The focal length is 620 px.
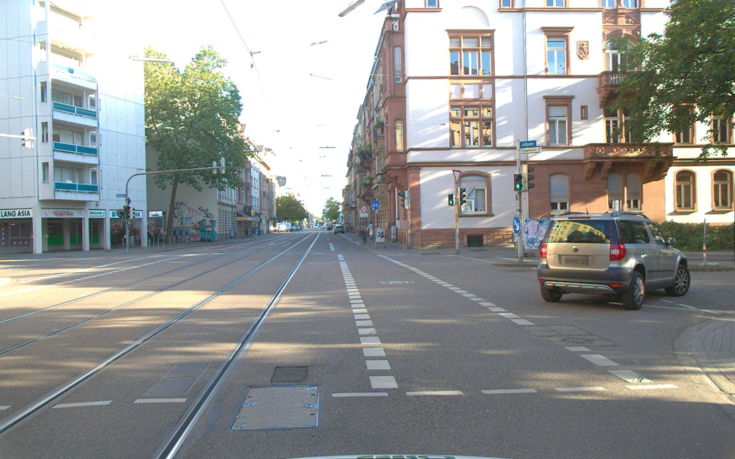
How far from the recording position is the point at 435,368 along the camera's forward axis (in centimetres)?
666

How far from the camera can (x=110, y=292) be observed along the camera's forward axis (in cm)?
1603

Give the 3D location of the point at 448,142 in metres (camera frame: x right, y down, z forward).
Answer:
(4.41, -4.73, 36.69)

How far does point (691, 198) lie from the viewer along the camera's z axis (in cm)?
3815

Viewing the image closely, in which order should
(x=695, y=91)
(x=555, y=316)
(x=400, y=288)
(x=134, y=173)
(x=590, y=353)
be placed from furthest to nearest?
1. (x=134, y=173)
2. (x=695, y=91)
3. (x=400, y=288)
4. (x=555, y=316)
5. (x=590, y=353)

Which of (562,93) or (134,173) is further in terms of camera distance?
(134,173)

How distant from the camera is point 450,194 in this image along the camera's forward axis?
3145cm

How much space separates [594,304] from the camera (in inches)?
440

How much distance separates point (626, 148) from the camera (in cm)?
3964

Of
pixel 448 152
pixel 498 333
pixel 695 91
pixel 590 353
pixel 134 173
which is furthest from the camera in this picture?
pixel 134 173

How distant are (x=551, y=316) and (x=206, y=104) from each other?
57.9 metres

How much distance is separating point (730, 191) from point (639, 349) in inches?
1423

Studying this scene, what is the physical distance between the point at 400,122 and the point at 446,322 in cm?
2994

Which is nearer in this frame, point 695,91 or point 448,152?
point 695,91

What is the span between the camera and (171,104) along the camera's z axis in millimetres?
60514

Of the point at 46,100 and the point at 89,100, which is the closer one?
the point at 46,100

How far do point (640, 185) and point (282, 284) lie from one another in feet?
92.7

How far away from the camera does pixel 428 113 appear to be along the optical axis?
36626 mm

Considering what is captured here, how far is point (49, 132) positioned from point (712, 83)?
41.6 m

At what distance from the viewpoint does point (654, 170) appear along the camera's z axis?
123 ft

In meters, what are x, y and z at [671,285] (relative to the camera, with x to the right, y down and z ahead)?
(6.08, 1.17, 12.62)

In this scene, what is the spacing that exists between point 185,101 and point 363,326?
60236 mm

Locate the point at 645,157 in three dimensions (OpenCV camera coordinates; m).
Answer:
(16.02, -3.86, 36.36)
